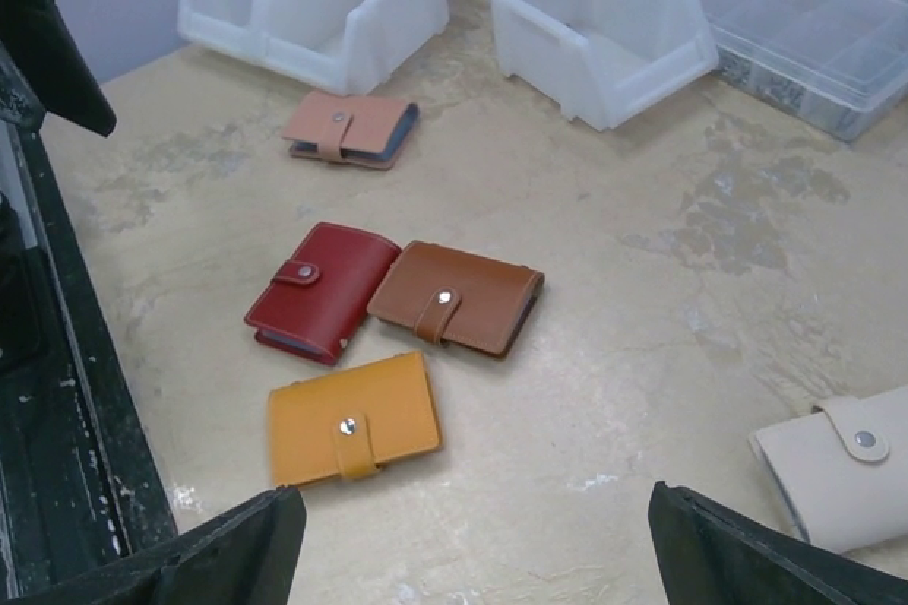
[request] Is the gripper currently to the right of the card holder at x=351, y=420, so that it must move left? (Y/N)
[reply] Y
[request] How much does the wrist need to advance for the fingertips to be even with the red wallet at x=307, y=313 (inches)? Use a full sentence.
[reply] In the gripper's forward direction, the gap from the tips to the red wallet at x=307, y=313 measures 10.7 in.
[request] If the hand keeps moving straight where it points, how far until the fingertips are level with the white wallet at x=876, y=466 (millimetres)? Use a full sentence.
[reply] Projected onto the approach axis, the distance from the fingertips to the white wallet at x=876, y=466 comes to 125 mm.
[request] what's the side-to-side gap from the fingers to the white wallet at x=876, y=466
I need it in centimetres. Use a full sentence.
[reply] Relative to the jaws, the side-to-side position of the white wallet at x=876, y=466 is 21.5 cm to the right.
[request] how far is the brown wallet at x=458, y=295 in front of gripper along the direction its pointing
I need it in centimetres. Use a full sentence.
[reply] In the gripper's forward direction, the gap from the tips to the brown wallet at x=458, y=295 measures 26.9 cm.
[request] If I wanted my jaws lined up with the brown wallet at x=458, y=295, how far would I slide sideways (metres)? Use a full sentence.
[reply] Seen from the wrist camera, the brown wallet at x=458, y=295 is offset from the fingertips by 0.012 m to the left.
